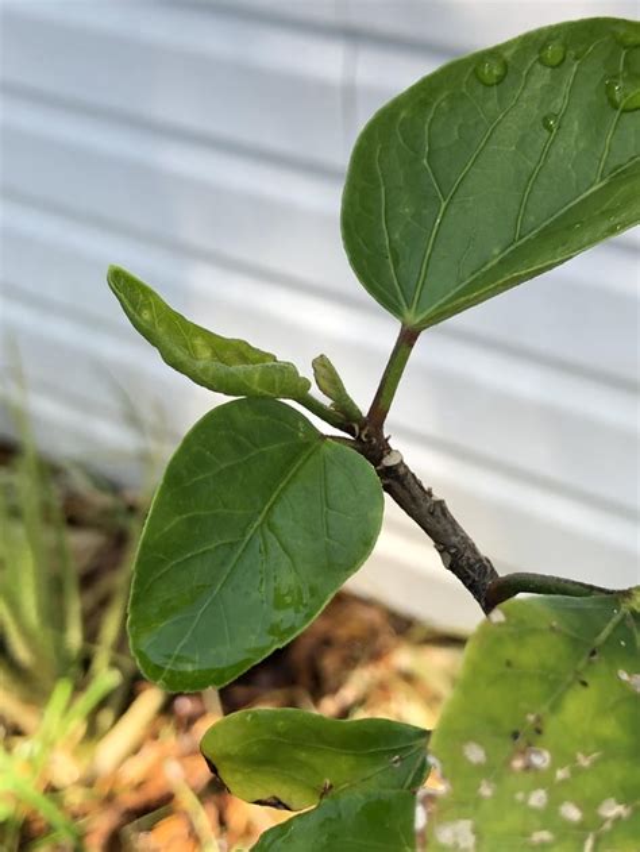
The width across the leaf stem at pixel <538, 588> works out to 3 mm.
From the image, the width of the twig at pixel <439, 527> is estimated at 5 mm.
